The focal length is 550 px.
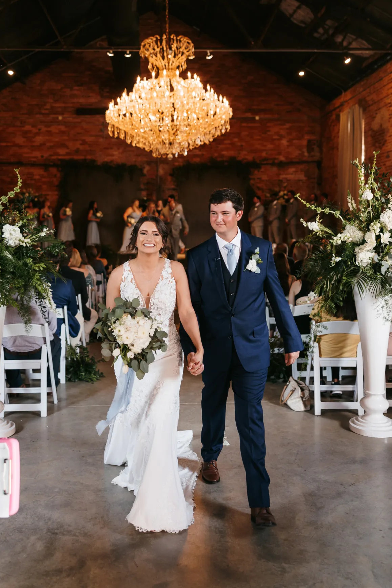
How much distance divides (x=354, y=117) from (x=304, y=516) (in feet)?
35.8

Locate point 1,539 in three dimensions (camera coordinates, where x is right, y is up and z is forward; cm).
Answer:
(-95, -120, 267)

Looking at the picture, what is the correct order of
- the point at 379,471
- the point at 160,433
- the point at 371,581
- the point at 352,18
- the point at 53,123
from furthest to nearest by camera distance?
the point at 53,123 > the point at 352,18 > the point at 379,471 > the point at 160,433 > the point at 371,581

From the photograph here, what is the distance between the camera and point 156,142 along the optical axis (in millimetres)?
9859

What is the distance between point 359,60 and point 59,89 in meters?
7.62

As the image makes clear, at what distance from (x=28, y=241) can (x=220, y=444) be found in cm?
193

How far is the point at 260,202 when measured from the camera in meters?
14.5

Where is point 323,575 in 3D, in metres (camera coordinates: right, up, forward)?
(0.54, -1.20, 2.33)

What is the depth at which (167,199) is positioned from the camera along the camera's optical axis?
14569mm

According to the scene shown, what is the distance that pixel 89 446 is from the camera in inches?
155

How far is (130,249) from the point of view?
3.05 metres

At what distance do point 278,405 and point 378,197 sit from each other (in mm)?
2032

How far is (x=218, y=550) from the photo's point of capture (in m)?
2.54

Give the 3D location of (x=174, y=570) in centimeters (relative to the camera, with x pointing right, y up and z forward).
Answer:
(-9, -120, 237)

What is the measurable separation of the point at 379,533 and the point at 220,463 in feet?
3.91

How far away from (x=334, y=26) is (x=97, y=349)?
7700mm

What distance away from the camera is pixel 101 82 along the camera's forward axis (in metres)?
14.5

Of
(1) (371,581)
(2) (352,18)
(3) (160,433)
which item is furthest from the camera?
(2) (352,18)

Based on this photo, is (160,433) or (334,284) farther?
(334,284)

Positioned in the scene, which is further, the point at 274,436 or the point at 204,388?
the point at 274,436

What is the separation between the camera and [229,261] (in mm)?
2931

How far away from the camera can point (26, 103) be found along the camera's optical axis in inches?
564

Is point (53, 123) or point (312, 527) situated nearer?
point (312, 527)
